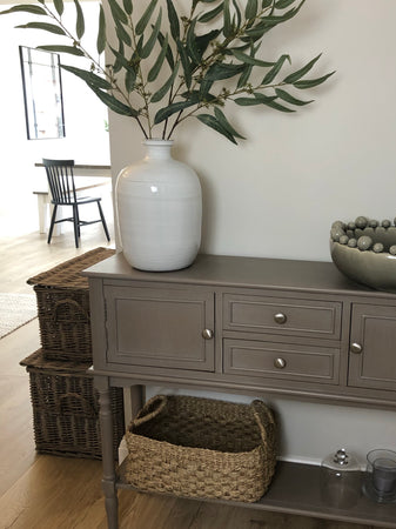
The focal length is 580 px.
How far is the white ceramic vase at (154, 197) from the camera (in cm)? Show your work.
Edges: (158, 139), (158, 272)
Real size ≈ 38.9 cm
Apparent size = 272 - 139 = 133 px
Distance = focal length × real size / apparent size = 580 × 38.9 / 133 = 169.6 cm
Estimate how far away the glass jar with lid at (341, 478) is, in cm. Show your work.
Edges: (341, 448), (341, 508)
Real size ≈ 20.1 cm
Apparent size = 508 - 448 = 60 px
Distance = focal length × real size / apparent size = 580 × 20.1 / 60 = 194.3 cm
